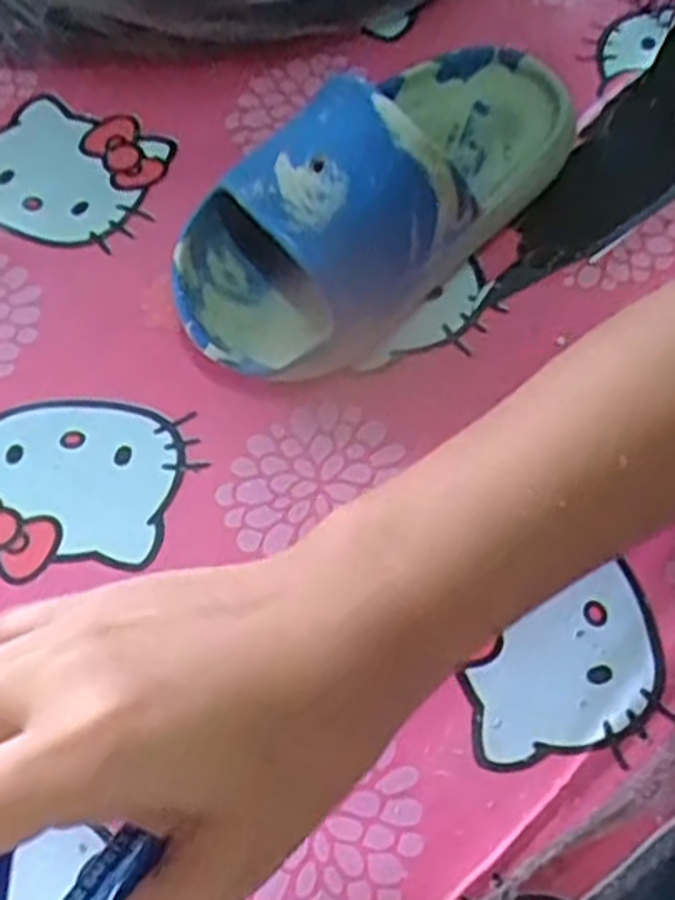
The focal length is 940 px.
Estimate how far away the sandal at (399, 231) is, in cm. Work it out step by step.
Edge pixels: (206, 356), (524, 53)
Physical size ≈ 16.3 cm
Size in pixels = √((524 - 206)² + (356 - 53)²) = 439 px
Distance = focal length · physical size / size in pixels = 940 · 16.3 / 439 = 34.9 cm
